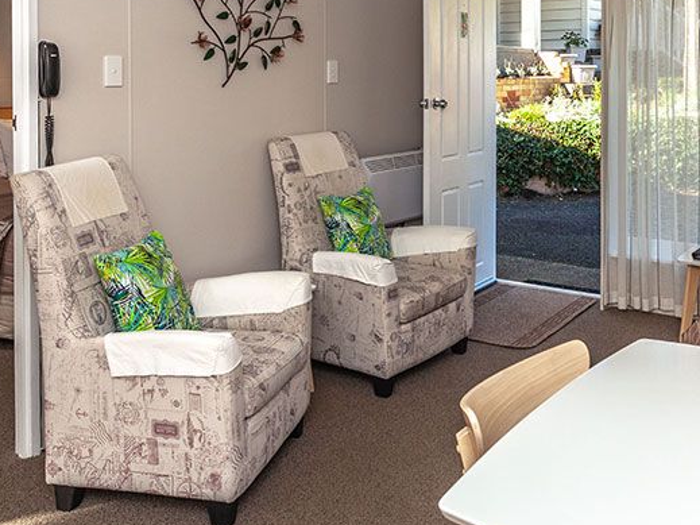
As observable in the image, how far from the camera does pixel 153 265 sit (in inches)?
133

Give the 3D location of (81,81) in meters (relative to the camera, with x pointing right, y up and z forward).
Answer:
(-0.94, 0.64, 3.66)

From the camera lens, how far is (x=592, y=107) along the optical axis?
32.9 feet

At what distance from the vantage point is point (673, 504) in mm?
1295

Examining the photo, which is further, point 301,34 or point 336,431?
point 301,34

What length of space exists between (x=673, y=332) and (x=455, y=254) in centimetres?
135

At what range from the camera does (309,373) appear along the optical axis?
3801mm

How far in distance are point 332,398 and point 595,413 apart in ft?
8.43

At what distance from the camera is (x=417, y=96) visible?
585 centimetres

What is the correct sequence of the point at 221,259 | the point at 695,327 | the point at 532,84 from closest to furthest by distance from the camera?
the point at 695,327 → the point at 221,259 → the point at 532,84

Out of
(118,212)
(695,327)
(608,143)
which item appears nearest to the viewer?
(695,327)

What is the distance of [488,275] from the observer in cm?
638

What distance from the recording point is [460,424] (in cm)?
374

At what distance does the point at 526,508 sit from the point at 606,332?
402 centimetres

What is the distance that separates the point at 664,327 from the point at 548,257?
8.40 feet

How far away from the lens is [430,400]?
4.11 metres

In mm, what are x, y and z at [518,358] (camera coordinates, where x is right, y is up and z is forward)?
(788, -448, 4656)

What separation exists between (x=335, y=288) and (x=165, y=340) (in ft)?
4.77

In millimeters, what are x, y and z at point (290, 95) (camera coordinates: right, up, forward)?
(-269, 773, 4709)

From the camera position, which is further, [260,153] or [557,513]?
[260,153]

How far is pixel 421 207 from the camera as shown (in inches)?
232

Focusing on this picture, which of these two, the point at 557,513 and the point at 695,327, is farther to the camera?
the point at 695,327

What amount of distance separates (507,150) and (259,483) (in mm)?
7583
